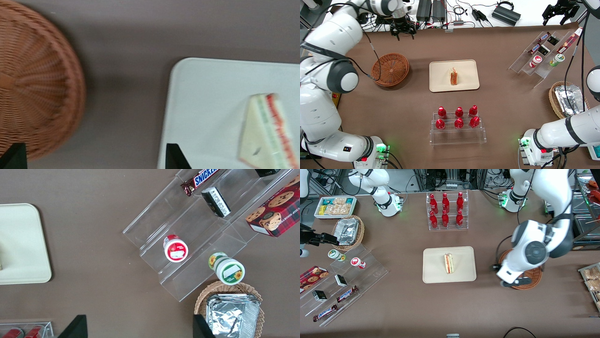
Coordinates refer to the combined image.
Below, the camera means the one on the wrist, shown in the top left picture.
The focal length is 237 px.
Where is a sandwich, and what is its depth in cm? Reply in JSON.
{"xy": [270, 133], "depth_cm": 40.7}
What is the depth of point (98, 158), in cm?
49.4
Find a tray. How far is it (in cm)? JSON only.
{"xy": [205, 103], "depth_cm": 45.2}
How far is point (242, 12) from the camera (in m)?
0.40
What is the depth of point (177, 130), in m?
0.47
